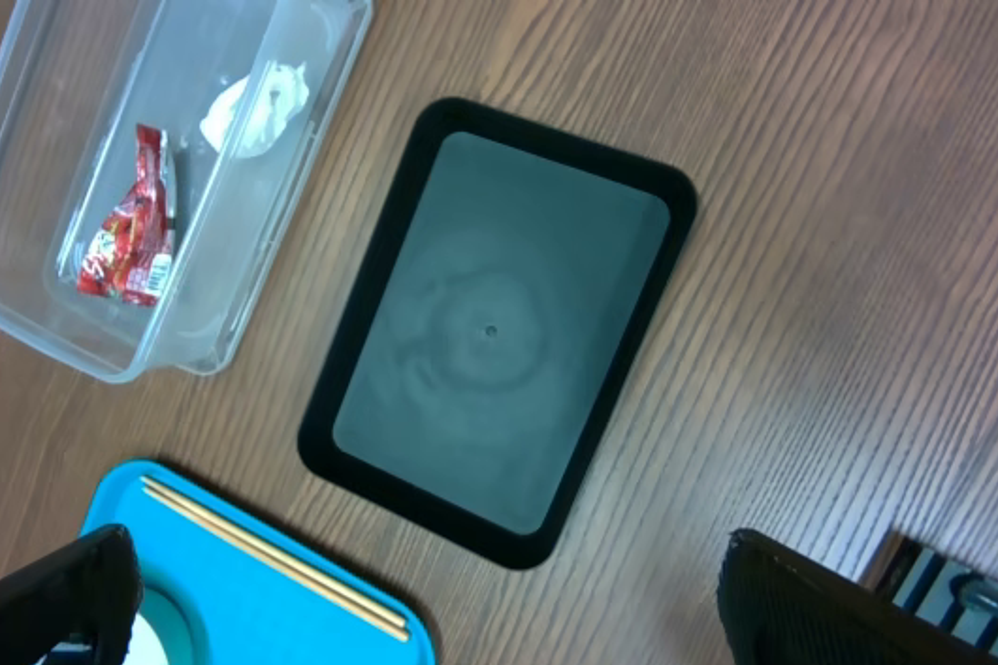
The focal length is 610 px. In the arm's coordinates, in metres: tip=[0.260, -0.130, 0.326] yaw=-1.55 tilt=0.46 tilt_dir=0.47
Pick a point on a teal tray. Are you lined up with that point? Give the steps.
Teal tray: pixel (270, 630)
Spot straight below the gripper: (530, 381)
Error right in the picture ≈ -0.197 m
Error up in the picture ≈ -0.198 m
Picture right, in the arm's axes = (cos(yaw), sin(yaw)) = (cos(-1.55), sin(-1.55)) = (0.021, -1.000)
Picture up, in the arm's axes = (-sin(yaw), cos(yaw)) = (1.000, 0.021)
Move = error right × picture right + error up × picture up = -0.197 × (0.021, -1.000) + (-0.198) × (1.000, 0.021) = (-0.202, 0.193) m
Goal = tip + move = (0.260, -0.130) + (-0.202, 0.193) = (0.058, 0.063) m
Distance to move = √((-0.202)² + 0.193²) = 0.279 m
Lined up (within 0.02 m)? 0.279 ≥ 0.02, so no
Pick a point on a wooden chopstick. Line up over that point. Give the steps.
Wooden chopstick: pixel (294, 567)
Spot straight below the gripper: (530, 381)
Error right in the picture ≈ -0.174 m
Error up in the picture ≈ -0.145 m
Picture right, in the arm's axes = (cos(yaw), sin(yaw)) = (cos(-1.55), sin(-1.55)) = (0.021, -1.000)
Picture up, in the arm's axes = (-sin(yaw), cos(yaw)) = (1.000, 0.021)
Move = error right × picture right + error up × picture up = -0.174 × (0.021, -1.000) + (-0.145) × (1.000, 0.021) = (-0.149, 0.171) m
Goal = tip + move = (0.260, -0.130) + (-0.149, 0.171) = (0.111, 0.041) m
Distance to move = √((-0.149)² + 0.171²) = 0.227 m
Lined up already (within 0.02 m)? 0.227 ≥ 0.02, so no
